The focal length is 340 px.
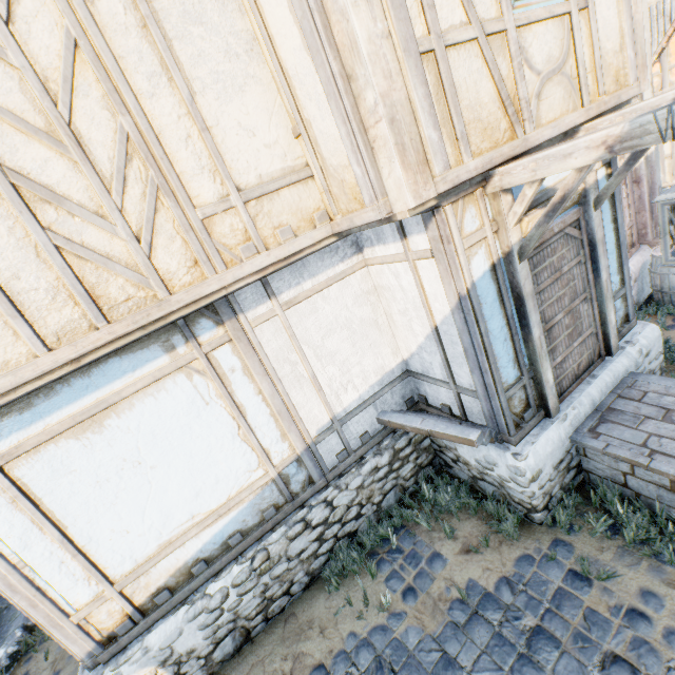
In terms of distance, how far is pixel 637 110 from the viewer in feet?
10.6

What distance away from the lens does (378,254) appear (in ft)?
14.0

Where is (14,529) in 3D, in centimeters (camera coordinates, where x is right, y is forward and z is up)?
(-302, 315, -180)

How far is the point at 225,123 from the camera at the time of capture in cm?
304

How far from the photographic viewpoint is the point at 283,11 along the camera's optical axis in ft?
8.61

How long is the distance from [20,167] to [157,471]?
2982mm

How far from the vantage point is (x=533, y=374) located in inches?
157

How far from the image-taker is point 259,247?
327cm

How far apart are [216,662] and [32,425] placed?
11.5ft

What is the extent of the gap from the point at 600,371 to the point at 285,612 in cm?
520

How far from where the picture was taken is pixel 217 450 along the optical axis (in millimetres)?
3949

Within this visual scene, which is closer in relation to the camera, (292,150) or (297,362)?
(292,150)

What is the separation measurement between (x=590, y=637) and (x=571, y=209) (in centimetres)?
437

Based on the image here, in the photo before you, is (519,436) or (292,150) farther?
(519,436)

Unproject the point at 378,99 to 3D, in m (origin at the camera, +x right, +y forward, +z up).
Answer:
(0.29, 2.43, 1.71)

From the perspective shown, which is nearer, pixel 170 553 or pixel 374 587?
pixel 170 553

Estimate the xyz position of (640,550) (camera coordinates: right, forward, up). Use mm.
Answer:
(3116, 3469, -2184)

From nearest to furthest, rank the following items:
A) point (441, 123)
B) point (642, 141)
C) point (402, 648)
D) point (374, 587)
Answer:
point (642, 141)
point (441, 123)
point (402, 648)
point (374, 587)

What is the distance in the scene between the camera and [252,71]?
3.09 metres

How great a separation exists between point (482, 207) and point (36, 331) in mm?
3967

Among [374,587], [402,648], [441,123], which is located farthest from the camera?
[374,587]

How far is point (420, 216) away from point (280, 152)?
1512mm

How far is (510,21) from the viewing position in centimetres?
289
